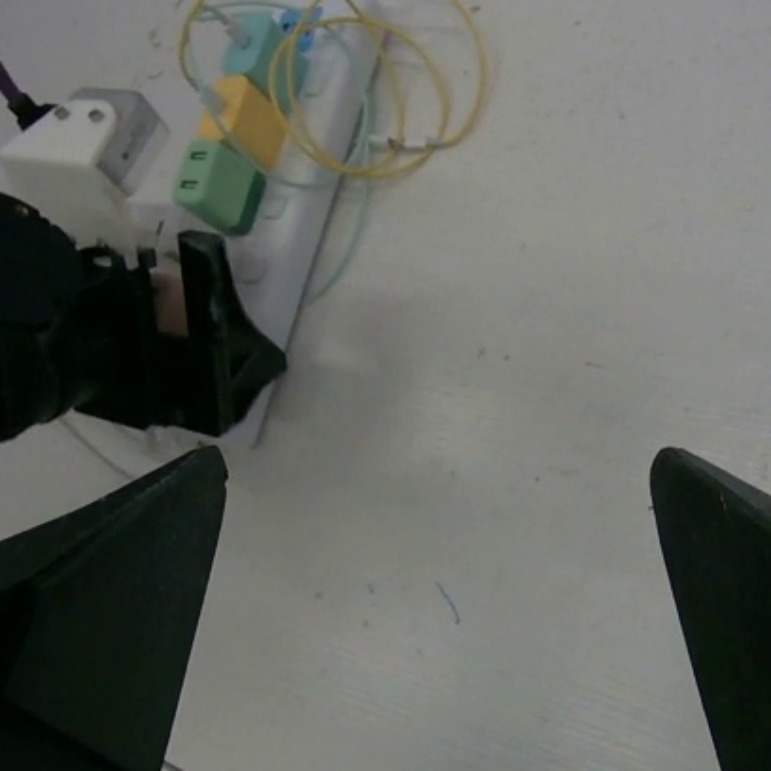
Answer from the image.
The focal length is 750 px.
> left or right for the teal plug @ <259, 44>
Left.
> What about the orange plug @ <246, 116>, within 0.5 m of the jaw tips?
Yes.
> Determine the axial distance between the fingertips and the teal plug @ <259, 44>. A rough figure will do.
About 0.35 m.
